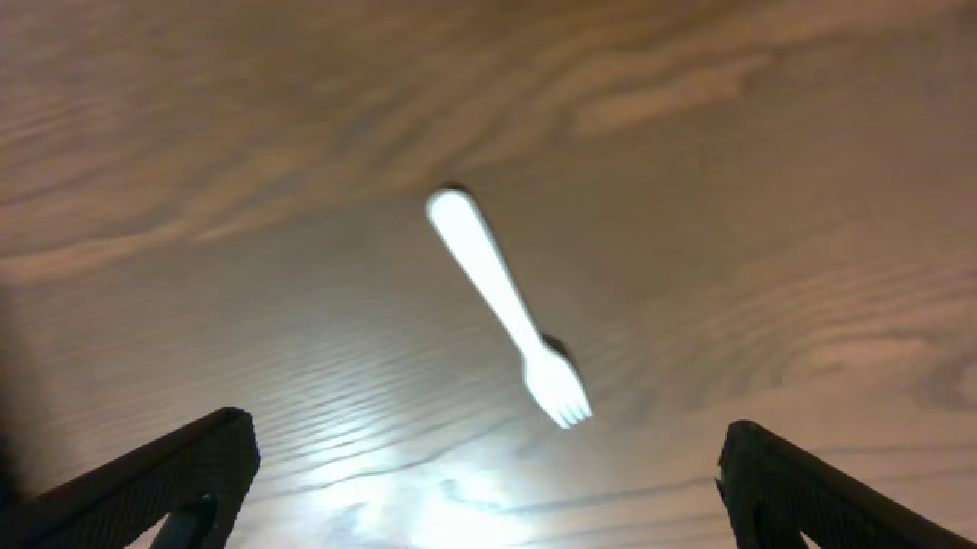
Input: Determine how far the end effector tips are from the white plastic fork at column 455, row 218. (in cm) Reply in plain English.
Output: Straight-line range from the fingertips to the white plastic fork: 19.5 centimetres.
